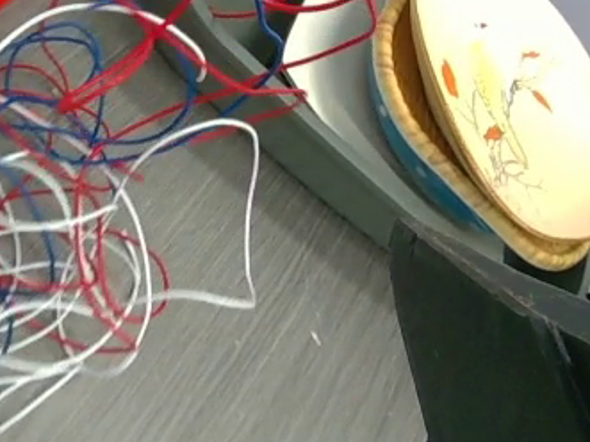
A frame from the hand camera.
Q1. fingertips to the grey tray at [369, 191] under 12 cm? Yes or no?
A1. No.

